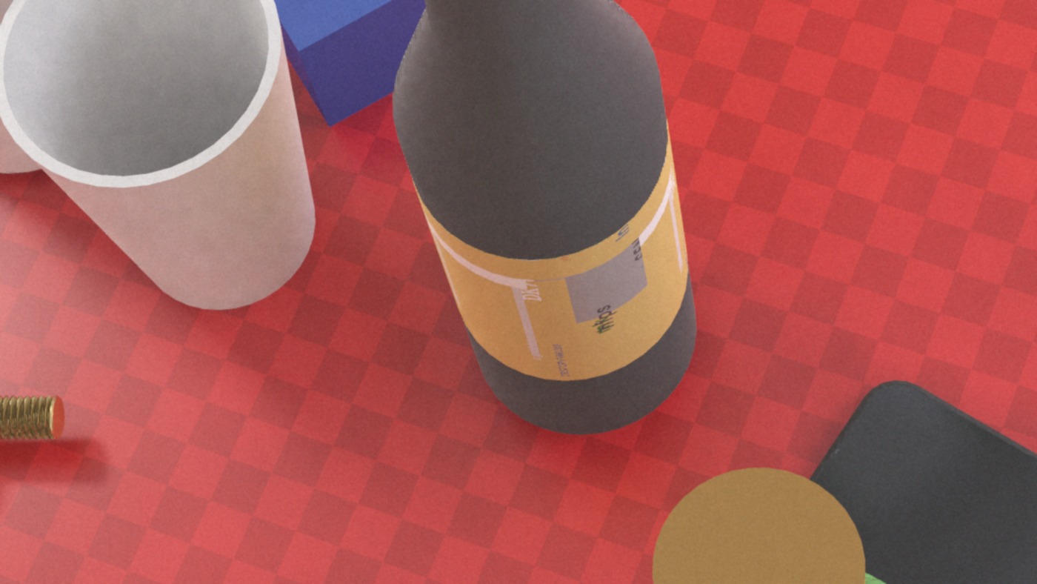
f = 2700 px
Compute the norm of the vector from the cup seen at column 160, row 116 to point column 616, row 181. I need it in inches. Number only.
7.5

Compute the norm of the vector from point column 282, row 241 to point column 187, row 70. I need it in inches. Number only.
2.1

Compute the norm of the vector from point column 426, row 233 to point column 888, row 540. I need it in inches. Number only.
6.1

Compute the norm of the vector from point column 554, row 50 to point column 929, row 459. I need it in inches. Number only.
7.5

between point column 554, row 50 and the cup seen at column 160, row 116 which is further from camera
cup seen at column 160, row 116

